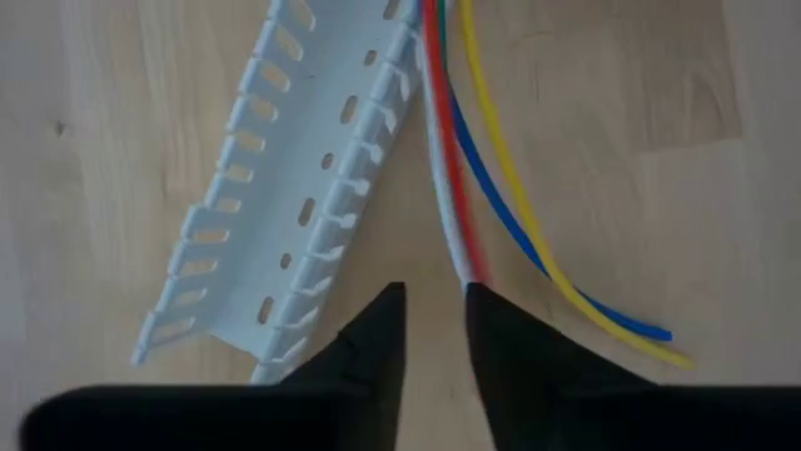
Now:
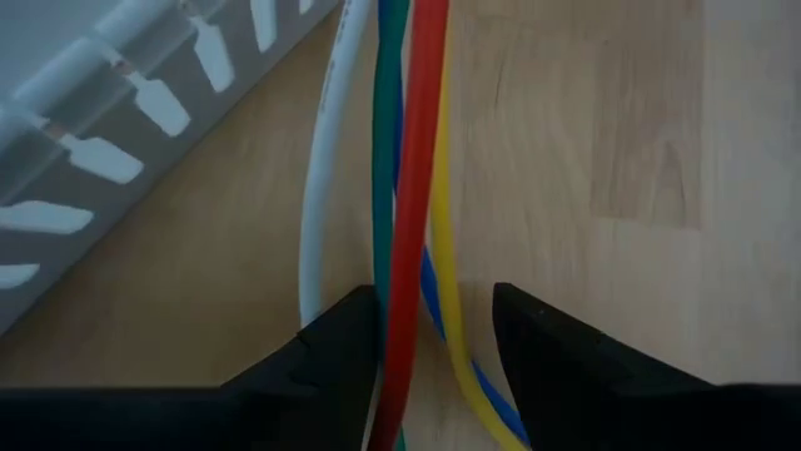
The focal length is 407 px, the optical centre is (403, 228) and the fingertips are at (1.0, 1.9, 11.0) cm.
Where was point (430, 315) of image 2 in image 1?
[530, 260]
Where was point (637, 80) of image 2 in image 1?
[654, 37]
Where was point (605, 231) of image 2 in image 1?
[649, 164]
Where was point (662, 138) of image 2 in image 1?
[688, 72]
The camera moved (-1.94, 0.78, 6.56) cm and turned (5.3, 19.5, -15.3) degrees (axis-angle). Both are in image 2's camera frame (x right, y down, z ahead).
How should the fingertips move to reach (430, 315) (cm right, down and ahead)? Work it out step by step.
Match in image 1: (530, 260)
Lens distortion: small
Without the rotation = (530, 260) rotated by (-5.3, -19.5, 15.3) degrees = (372, 310)
Shift in x = 372 - 430 = -58 px
Pixels from centre = 372 - 403 = -31 px
Depth = (focal length · move right - pixels from centre · move ahead) / shift = (407 · (-1.94) - (-31) · 6.56) / (-58) = (-789.58 - (-203.36)) / (-58) = -586.22 / (-58) = 10.1 cm
Right of the camera = (x - centre x) · depth / focal length = (430 - 403) · 10.1 / 407 = 0.7 cm
Down from the camera = (y - centre y) · depth / focal length = (315 - 228) · 10.1 / 407 = 2.2 cm
Offset = (right, down, depth) - fingertips = (0.7, 2.2, 10.1) - (1.0, 1.9, 11.0) = (-0.3, 0.3, -0.9) cm
Between the fingers? yes
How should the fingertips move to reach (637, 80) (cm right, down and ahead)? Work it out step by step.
Match in image 1: (654, 37)
Lens distortion: small
Without the rotation = (654, 37) rotated by (-5.3, -19.5, 15.3) degrees = (516, 147)
Shift in x = 516 - 637 = -121 px
Pixels from centre = 516 - 403 = 113 px
Depth = (focal length · move right - pixels from centre · move ahead) / shift = (407 · (-1.94) - 113 · 6.56) / (-121) = (-789.58 - 741.28) / (-121) = -1530.86 / (-121) = 12.7 cm
Right of the camera = (x - centre x) · depth / focal length = (637 - 403) · 12.7 / 407 = 7.3 cm
Down from the camera = (y - centre y) · depth / focal length = (80 - 228) · 12.7 / 407 = -4.6 cm
Offset = (right, down, depth) - fingertips = (7.3, -4.6, 12.7) - (1.0, 1.9, 11.0) = (6.3, -6.5, 1.7) cm
Between the fingers? no
